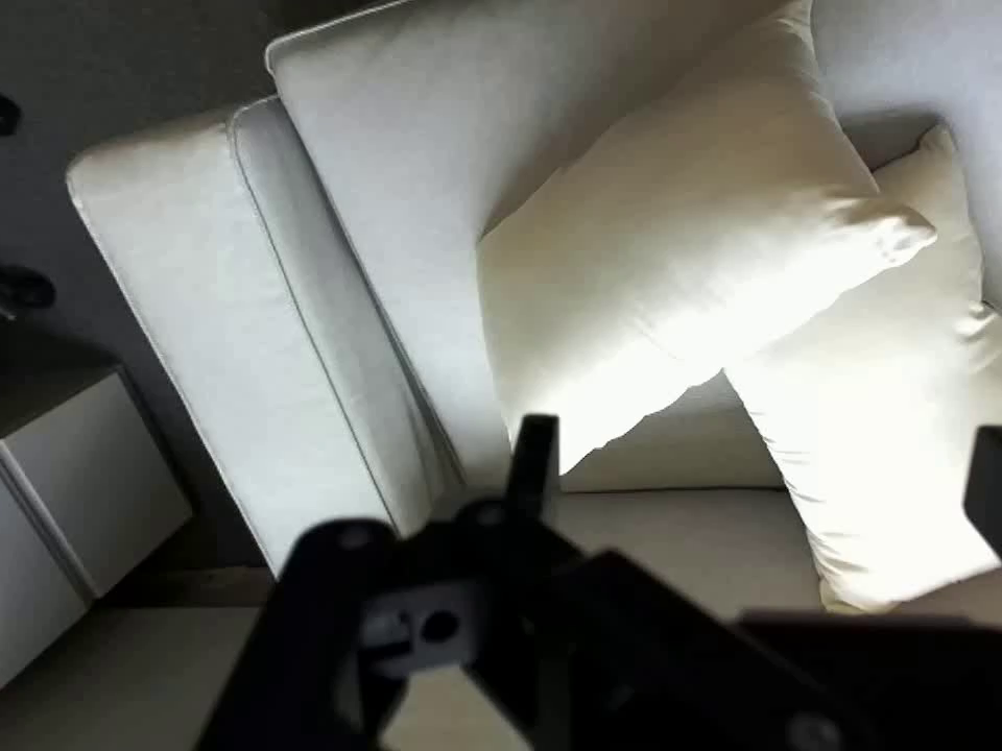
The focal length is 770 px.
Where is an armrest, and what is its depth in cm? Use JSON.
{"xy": [236, 304], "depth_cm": 87.6}
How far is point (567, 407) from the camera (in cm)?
66.1
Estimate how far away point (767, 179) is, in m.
0.547
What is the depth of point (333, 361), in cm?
90.0
